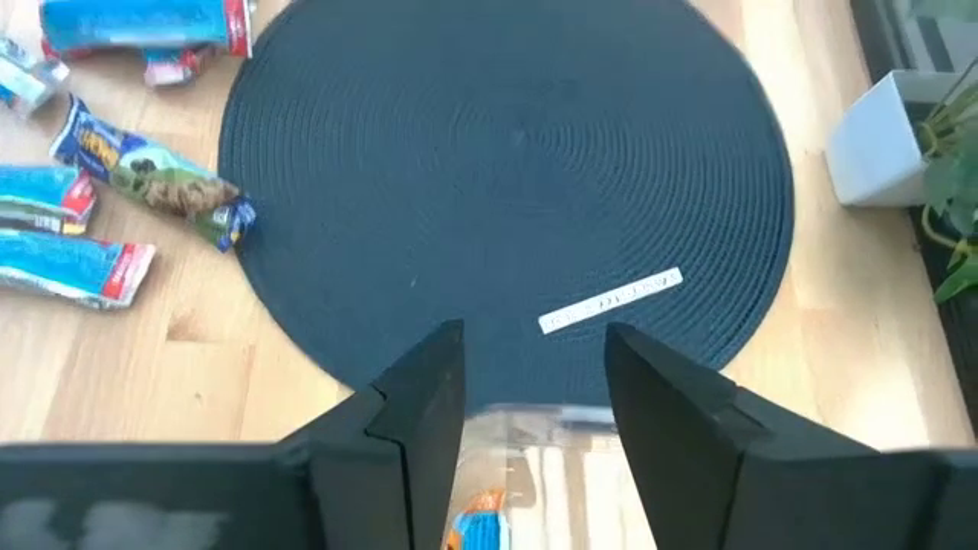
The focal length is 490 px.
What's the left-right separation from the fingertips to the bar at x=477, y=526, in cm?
1.6cm left
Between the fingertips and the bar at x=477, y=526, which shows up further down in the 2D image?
the bar at x=477, y=526
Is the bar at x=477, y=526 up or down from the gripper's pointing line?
down
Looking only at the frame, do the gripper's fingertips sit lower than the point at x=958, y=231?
yes
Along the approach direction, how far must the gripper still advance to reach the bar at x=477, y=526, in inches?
around 3.1in
